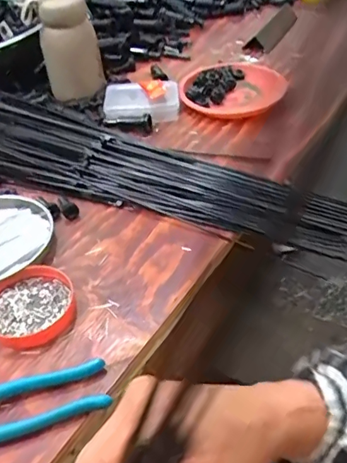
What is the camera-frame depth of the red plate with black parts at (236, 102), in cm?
71.8
